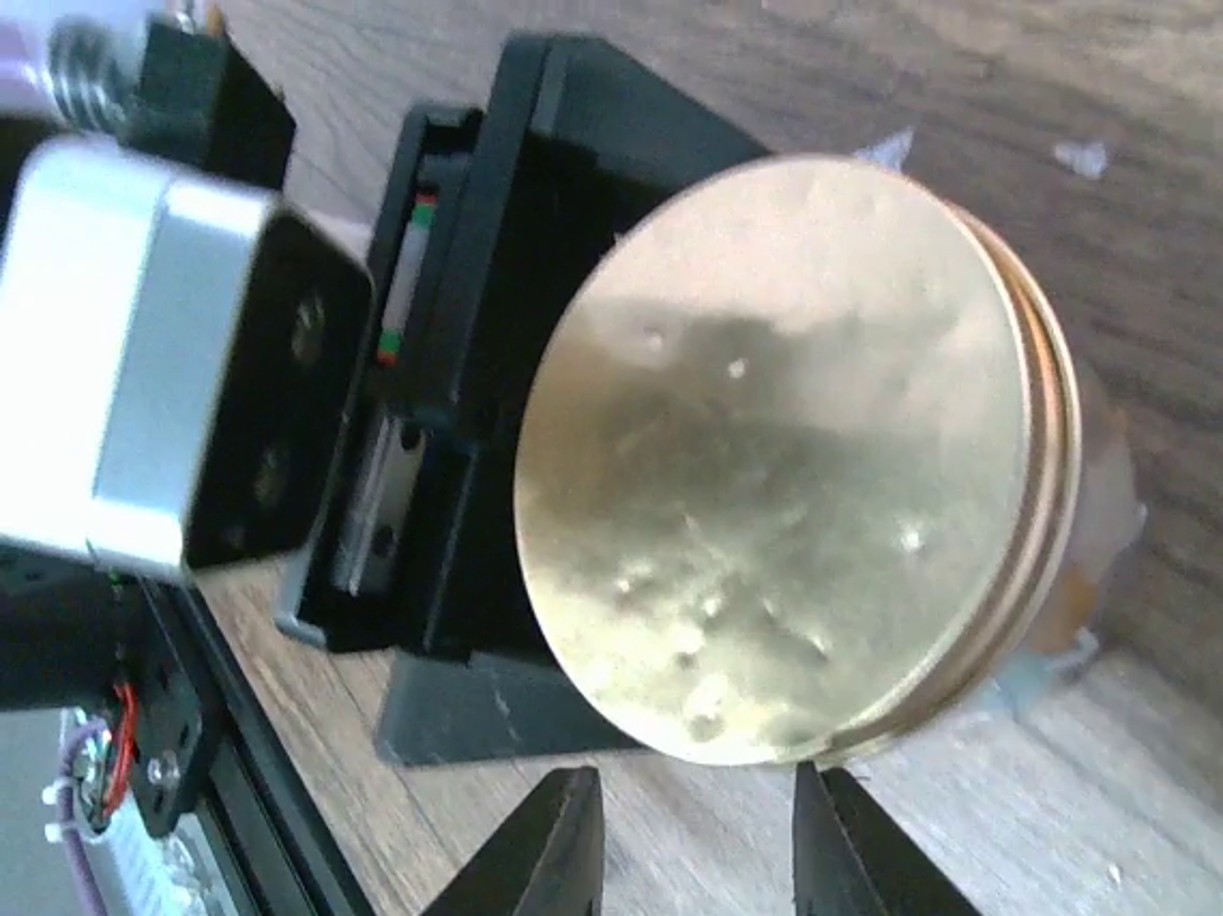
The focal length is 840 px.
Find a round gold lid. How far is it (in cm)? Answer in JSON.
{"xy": [775, 440], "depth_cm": 10.9}
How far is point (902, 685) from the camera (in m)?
0.091
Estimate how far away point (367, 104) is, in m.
0.318
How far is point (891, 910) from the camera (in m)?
0.061
